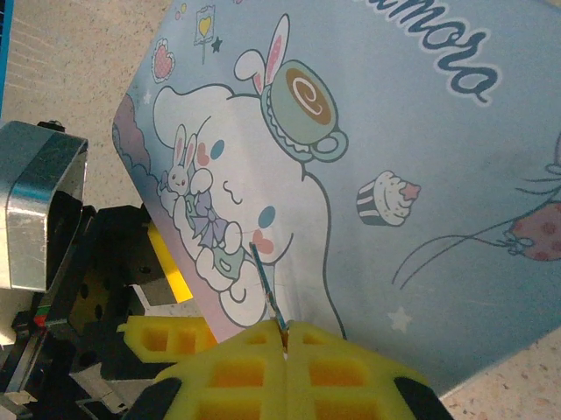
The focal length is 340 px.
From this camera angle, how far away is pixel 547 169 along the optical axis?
0.224 feet

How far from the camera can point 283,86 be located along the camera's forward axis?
0.360ft

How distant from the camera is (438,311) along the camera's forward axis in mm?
79

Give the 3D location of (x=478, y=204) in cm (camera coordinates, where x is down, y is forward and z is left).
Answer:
(-0.2, 7.5, -4.3)

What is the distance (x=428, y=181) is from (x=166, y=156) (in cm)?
10.6

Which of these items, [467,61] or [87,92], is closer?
[467,61]

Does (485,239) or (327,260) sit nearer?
(485,239)

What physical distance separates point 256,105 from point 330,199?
4.4cm

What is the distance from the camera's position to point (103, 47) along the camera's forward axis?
1.118 ft

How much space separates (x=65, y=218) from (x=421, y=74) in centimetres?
13.0

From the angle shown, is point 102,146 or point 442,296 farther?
point 102,146

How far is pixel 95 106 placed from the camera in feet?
1.128

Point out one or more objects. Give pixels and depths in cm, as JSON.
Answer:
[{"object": "key", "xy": [263, 276], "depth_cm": 11.0}]

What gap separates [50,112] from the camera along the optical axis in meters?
0.411

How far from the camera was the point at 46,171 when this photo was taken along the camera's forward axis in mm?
103

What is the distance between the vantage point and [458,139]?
0.257 ft

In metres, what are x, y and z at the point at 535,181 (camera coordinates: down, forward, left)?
(-0.007, 0.069, -0.052)

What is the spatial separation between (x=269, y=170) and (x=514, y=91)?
2.64 inches
